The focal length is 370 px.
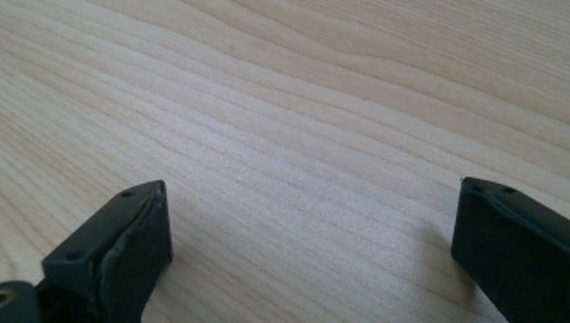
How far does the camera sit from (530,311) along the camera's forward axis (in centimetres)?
6.7

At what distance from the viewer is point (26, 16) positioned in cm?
15.3

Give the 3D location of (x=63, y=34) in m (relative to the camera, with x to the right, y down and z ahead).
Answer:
(-0.088, -0.050, 0.147)

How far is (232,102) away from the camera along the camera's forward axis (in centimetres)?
13.0

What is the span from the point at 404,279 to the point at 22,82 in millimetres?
146

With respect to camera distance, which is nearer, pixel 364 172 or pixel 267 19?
pixel 364 172

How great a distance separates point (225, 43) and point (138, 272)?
0.330 feet

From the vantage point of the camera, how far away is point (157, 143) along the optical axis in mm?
121

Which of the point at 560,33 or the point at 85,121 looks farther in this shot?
the point at 560,33

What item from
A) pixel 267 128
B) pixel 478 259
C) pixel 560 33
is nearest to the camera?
pixel 478 259

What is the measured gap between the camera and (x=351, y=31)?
0.489ft

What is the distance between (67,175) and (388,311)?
0.10 m

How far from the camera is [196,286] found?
9.9 centimetres

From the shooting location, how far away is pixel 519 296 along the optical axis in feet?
0.23

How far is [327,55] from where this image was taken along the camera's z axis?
142 millimetres

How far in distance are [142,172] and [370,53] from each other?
9.4 cm

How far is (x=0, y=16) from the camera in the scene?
152 millimetres

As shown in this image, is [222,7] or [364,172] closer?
[364,172]

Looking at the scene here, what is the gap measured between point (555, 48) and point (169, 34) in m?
0.15

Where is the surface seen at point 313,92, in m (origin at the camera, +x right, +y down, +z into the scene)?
(0.010, -0.024, 0.133)

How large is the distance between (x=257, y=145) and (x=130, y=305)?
66mm

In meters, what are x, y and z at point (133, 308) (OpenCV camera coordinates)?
(-0.029, 0.028, 0.068)

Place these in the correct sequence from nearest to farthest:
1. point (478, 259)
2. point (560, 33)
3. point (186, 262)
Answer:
1. point (478, 259)
2. point (186, 262)
3. point (560, 33)
